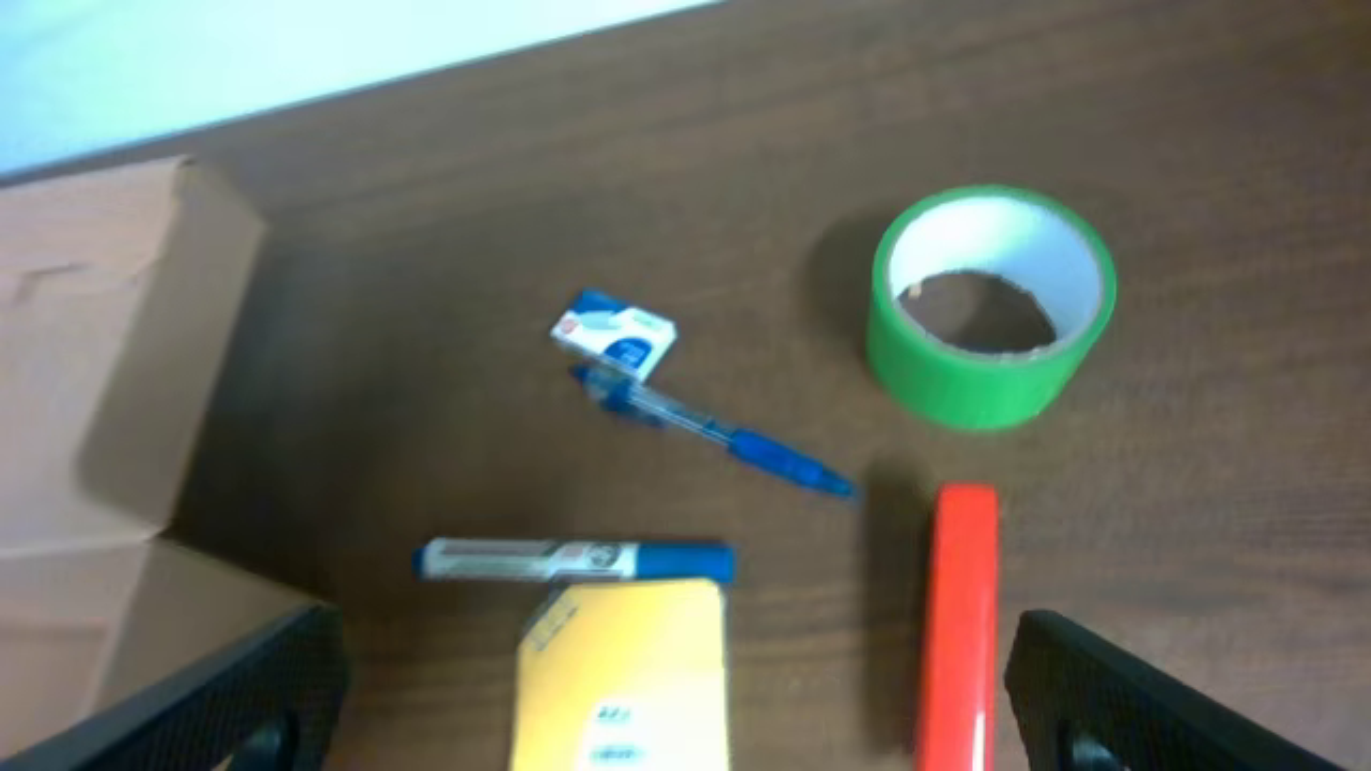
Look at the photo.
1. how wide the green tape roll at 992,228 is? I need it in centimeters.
Probably around 8.3cm.
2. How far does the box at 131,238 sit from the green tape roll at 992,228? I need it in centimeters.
It comes to 37.0cm.
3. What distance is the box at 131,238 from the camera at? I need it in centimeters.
It's about 29.1cm away.
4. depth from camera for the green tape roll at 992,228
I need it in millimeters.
Roughly 303mm from the viewpoint.
